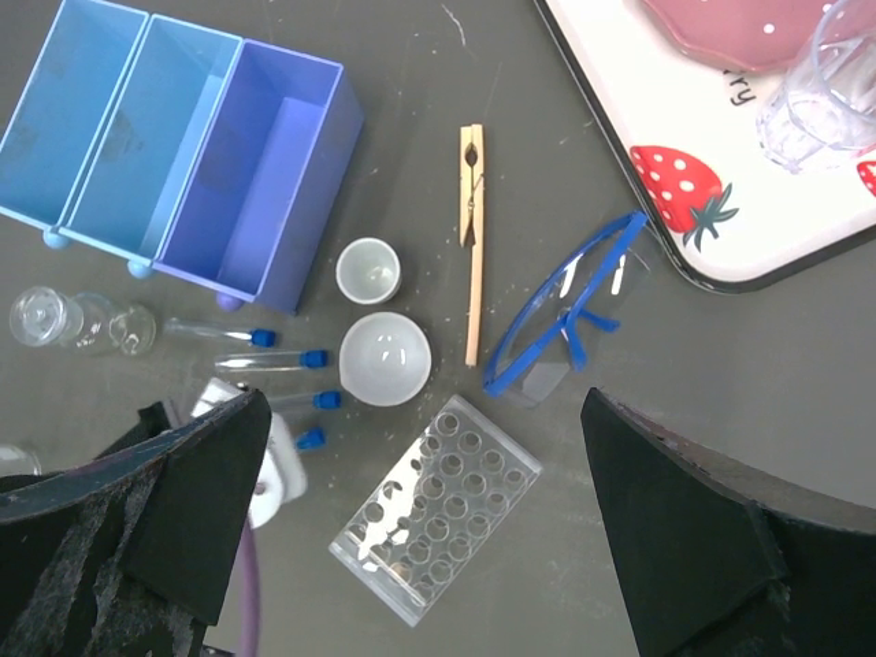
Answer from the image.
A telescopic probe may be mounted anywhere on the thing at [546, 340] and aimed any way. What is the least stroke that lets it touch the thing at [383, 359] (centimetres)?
3.7
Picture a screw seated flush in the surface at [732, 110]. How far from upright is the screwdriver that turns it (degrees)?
1
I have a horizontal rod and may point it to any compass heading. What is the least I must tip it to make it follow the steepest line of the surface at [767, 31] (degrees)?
2
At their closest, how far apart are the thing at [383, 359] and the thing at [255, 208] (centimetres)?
4.4
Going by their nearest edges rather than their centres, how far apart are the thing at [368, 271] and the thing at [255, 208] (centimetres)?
2.7
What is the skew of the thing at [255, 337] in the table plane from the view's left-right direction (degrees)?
8
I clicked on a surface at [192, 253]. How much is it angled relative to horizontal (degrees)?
89
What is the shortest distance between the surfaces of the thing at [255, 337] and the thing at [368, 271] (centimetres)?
6.9
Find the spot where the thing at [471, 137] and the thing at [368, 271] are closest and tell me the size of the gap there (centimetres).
4.5
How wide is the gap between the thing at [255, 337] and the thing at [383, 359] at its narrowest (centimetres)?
5.8
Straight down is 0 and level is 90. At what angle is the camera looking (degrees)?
10
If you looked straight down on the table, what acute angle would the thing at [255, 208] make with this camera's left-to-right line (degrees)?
71
